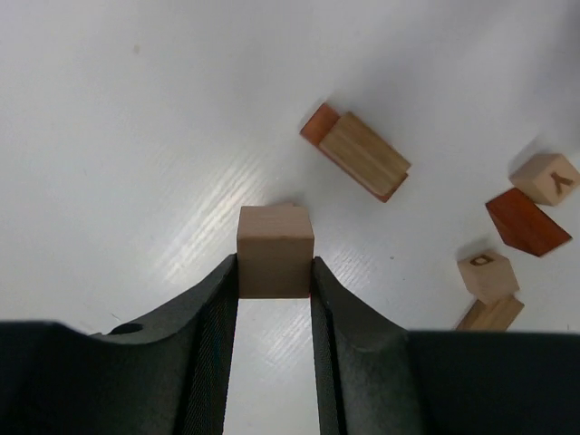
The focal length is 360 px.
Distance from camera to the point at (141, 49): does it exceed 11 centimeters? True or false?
True.
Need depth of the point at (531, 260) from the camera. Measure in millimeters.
About 310 millimeters from the camera.
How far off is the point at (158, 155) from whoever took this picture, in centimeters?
It's roughly 29.1 centimeters from the lens.
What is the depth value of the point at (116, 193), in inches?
11.6 inches or so.
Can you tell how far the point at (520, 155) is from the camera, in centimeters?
About 29.5 centimeters.
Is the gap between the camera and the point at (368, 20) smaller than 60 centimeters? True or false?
True.
